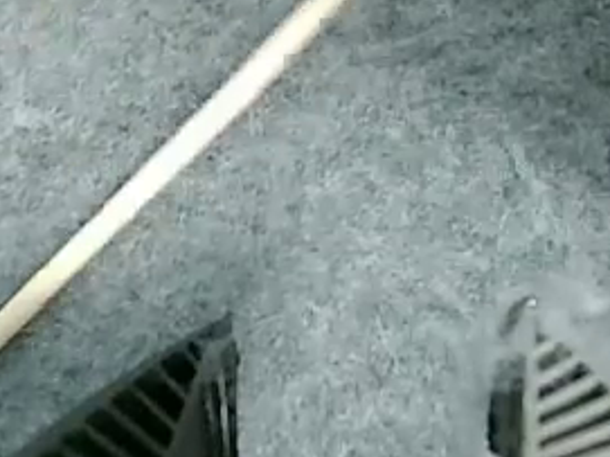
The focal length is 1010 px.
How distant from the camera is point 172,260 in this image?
20.7cm

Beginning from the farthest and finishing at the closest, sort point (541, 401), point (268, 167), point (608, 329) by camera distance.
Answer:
point (268, 167) > point (608, 329) > point (541, 401)

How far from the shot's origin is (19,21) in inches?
9.09

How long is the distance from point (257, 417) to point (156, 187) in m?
0.053

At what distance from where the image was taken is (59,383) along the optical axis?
20.2 centimetres

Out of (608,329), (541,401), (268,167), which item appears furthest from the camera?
(268,167)

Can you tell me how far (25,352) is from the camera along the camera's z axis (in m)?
0.206

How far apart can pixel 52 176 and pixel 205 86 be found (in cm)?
3.8

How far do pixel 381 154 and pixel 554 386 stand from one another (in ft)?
0.333

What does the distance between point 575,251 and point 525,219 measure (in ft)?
0.036

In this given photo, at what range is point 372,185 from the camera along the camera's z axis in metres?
0.205

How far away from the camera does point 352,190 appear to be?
8.09 inches

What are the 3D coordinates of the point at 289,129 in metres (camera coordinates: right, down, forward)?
(-0.003, -0.021, 0.212)

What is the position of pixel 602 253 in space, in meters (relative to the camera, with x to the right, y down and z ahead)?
(0.056, 0.005, 0.194)

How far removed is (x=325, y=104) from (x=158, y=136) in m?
0.036

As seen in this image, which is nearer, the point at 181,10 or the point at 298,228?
the point at 298,228

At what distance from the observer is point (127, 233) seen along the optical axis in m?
0.210

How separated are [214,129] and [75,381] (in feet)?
0.194

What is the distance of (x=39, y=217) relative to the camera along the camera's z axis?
215 millimetres

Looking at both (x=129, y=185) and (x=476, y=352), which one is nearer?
(x=476, y=352)

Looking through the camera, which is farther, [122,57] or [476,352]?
[122,57]

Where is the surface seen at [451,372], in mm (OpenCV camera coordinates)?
(27, 27, 191)

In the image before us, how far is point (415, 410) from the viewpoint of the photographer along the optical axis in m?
0.190
